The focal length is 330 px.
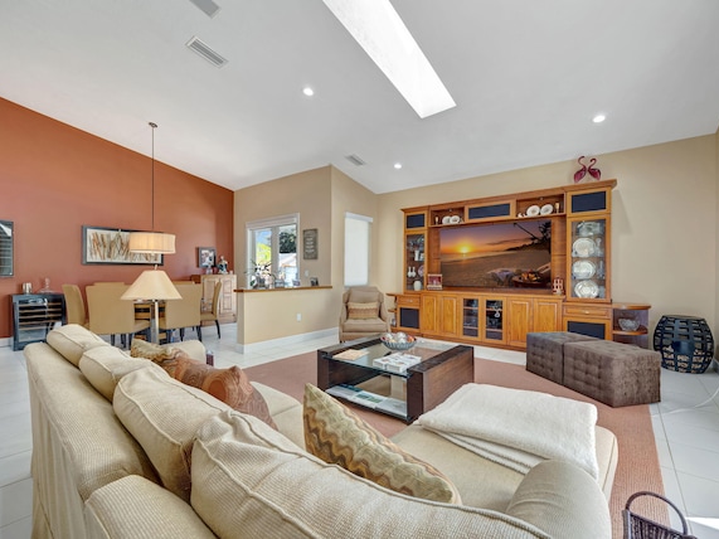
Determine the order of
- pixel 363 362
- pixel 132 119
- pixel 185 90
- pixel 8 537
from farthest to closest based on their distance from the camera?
1. pixel 132 119
2. pixel 185 90
3. pixel 363 362
4. pixel 8 537

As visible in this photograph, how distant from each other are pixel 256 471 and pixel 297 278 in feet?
18.7

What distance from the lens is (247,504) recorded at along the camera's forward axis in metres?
0.54

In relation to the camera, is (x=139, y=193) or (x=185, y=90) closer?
(x=185, y=90)

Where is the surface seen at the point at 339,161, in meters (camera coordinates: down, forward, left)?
(-1.78, 5.46, 0.32)

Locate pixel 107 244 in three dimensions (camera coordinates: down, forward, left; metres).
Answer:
(-0.43, 5.94, 4.38)

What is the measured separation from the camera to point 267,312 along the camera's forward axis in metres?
4.81

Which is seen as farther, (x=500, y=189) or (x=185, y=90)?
(x=500, y=189)

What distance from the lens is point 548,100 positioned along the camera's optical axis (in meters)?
3.50

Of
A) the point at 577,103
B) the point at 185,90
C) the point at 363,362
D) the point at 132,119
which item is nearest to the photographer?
the point at 363,362

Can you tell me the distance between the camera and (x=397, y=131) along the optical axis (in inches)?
174

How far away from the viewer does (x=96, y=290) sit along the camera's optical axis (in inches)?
165

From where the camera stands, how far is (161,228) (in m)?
6.53

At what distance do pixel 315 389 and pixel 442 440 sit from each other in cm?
72

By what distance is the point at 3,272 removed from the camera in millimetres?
4946

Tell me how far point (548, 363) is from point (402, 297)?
2.65 metres

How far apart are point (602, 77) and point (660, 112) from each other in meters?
1.00

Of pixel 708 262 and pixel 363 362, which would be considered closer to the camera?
pixel 363 362

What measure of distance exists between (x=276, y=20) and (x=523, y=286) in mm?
4423

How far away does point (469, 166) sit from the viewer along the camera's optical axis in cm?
510

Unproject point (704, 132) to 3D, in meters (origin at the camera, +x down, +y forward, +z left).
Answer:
(-1.58, 3.65, -4.00)

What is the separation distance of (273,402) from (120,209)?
5989 millimetres

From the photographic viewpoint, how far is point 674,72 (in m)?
2.99
